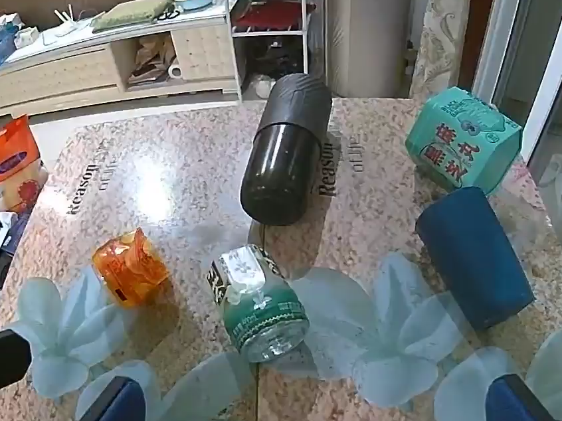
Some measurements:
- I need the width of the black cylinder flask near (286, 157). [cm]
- Approximately 7.1 cm.
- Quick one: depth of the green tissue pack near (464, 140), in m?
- I'd say 0.367 m.
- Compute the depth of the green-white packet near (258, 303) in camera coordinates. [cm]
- Roughly 30.1 cm.
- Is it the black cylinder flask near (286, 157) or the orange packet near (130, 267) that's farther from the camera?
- The black cylinder flask.
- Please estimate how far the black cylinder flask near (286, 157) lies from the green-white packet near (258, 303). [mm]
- Around 157 mm.
